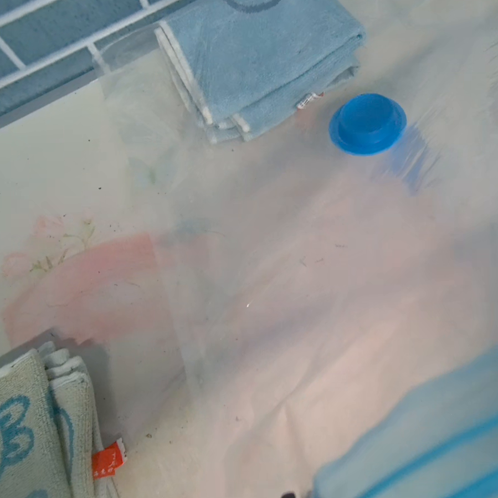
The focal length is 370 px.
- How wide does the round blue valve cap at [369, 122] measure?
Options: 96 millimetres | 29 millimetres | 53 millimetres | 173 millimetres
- 53 millimetres
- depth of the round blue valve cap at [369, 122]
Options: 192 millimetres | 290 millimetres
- 290 millimetres
